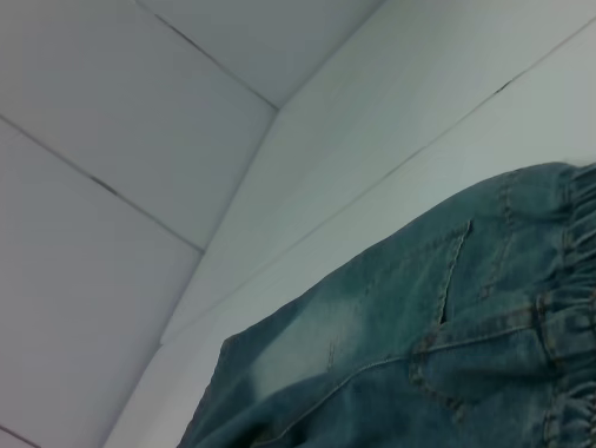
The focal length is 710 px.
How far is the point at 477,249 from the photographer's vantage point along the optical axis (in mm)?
443

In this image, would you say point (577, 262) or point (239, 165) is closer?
point (577, 262)

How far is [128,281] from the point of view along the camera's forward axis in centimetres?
112.9

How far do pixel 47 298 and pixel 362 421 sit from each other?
2.491ft

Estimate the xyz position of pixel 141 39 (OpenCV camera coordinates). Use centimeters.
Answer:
(-28.5, -33.8, 132.1)

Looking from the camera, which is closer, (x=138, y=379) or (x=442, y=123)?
(x=442, y=123)

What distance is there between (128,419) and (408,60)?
0.591m

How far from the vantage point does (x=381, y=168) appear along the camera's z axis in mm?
719

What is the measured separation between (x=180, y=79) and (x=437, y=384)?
1.084 meters

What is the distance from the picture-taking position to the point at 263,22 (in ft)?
4.308

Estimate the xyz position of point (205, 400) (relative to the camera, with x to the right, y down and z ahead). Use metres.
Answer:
(-0.091, 0.174, 0.719)

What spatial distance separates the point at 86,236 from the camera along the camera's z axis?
1.119 m

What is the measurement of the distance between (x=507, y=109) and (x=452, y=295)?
7.51 inches

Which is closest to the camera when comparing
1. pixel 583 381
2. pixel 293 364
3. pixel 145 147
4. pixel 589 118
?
pixel 583 381

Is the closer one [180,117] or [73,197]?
[73,197]

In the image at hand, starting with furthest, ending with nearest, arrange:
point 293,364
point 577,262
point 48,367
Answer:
point 48,367, point 293,364, point 577,262

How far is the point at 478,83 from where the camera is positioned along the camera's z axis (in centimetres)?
63.3

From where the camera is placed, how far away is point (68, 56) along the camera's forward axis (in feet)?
4.007

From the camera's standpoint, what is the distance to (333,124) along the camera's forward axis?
1.006m

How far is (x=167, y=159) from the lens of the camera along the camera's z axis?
1.251m

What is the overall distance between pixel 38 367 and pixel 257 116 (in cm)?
63.2

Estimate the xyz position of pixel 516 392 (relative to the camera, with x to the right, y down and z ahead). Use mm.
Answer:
(96, 73, 312)

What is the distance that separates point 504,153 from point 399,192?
0.140m
